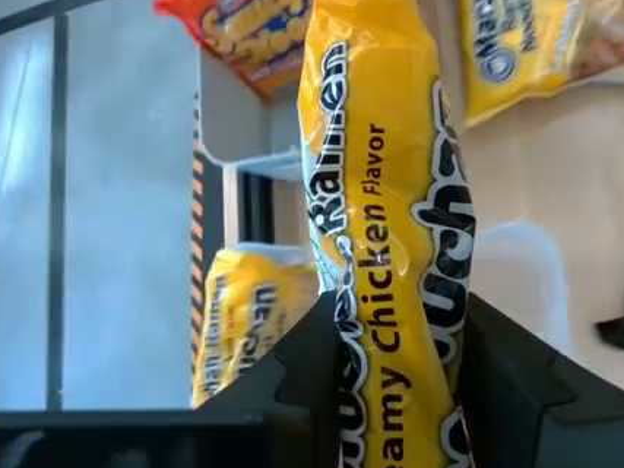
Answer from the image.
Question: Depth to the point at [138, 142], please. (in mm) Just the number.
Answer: 1622

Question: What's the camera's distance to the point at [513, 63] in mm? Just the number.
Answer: 269

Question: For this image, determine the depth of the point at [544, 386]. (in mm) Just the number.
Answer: 62

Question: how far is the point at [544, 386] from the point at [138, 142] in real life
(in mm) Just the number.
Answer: 1702

